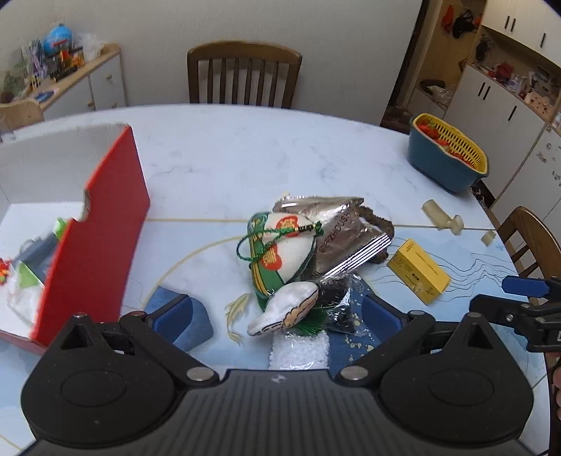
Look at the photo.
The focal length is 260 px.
Query: how far the surface at (x=134, y=167) from the surface at (x=120, y=70)
Result: 1.019 m.
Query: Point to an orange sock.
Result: I can't find the orange sock in this picture.
Query: Compared with the red box, is the surface at (x=410, y=105) closer to the camera?
Result: No.
Query: Point to a sideboard, then give the depth in metres.
Result: (x=80, y=80), 0.544 m
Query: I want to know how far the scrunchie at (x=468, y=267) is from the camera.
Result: I don't see a scrunchie.
